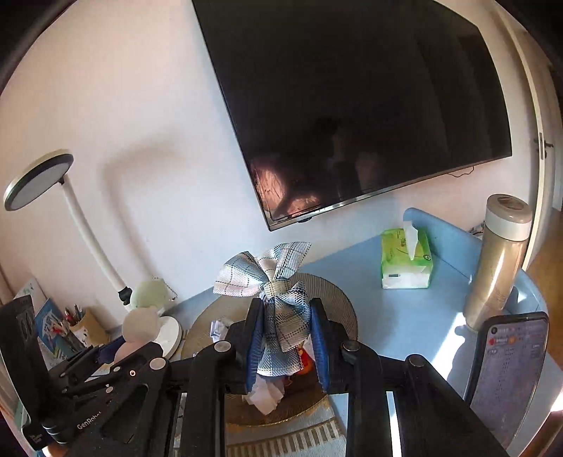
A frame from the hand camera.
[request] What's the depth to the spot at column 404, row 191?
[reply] 49.0 cm.
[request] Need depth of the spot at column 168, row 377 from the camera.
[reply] 6.1 cm.
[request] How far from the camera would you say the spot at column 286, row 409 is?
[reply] 21.0 cm.
